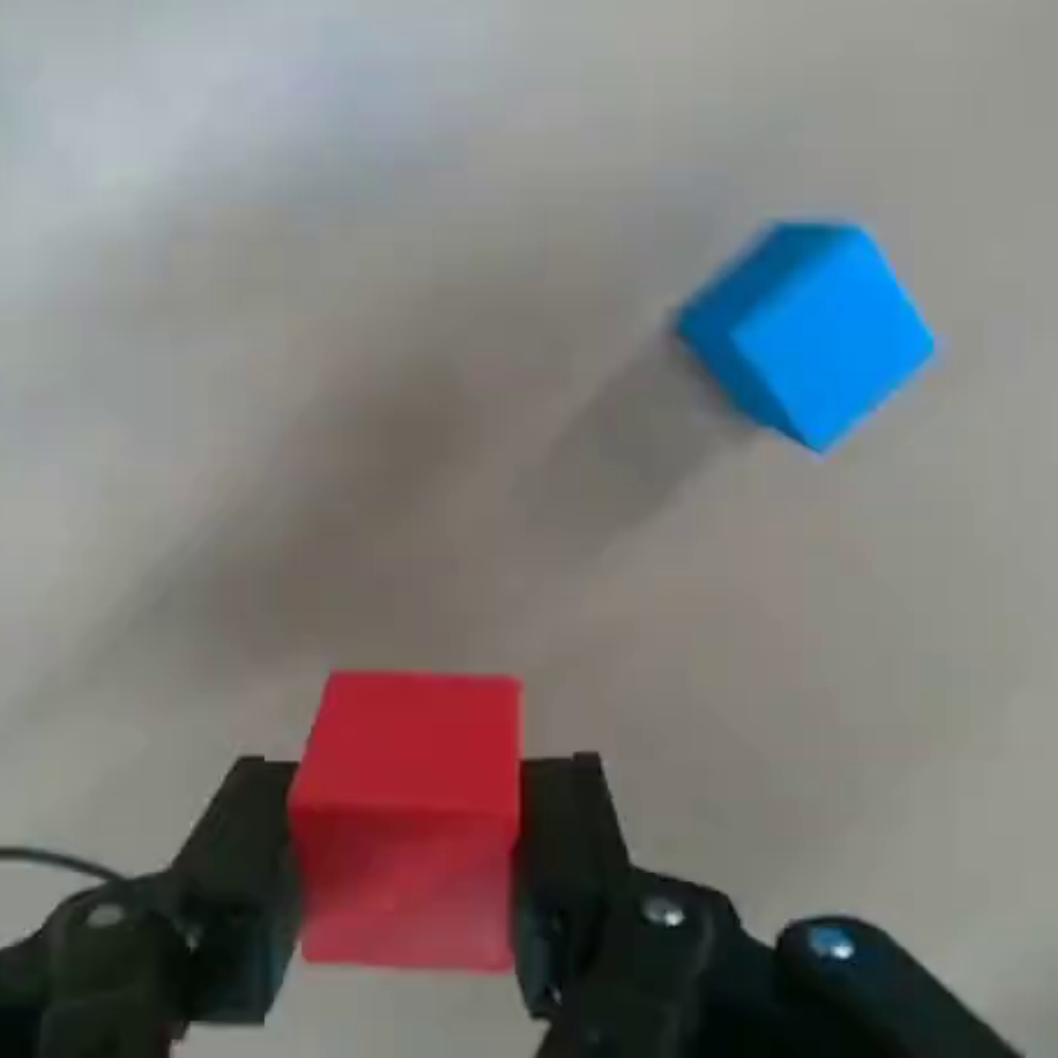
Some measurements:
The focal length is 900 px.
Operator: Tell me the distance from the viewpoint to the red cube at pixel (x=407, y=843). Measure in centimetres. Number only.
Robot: 12.0
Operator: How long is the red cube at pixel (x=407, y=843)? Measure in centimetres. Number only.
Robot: 4.3
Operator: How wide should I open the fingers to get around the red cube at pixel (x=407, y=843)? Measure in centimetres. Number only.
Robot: 3.0
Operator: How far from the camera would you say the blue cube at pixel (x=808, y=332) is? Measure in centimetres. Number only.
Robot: 18.9
